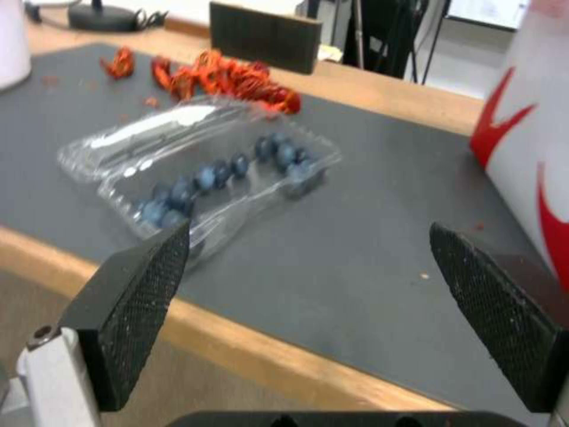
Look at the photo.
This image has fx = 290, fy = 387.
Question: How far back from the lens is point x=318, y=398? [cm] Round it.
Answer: Approx. 17 centimetres.

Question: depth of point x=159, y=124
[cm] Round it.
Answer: Approx. 30 centimetres.

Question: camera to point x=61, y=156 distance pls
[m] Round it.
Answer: Approx. 0.28 metres.

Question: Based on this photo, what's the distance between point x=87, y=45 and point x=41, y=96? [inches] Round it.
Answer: Approx. 9 inches.

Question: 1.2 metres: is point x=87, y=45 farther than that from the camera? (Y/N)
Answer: N.

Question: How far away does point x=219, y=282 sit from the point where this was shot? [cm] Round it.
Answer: Approx. 20 centimetres.

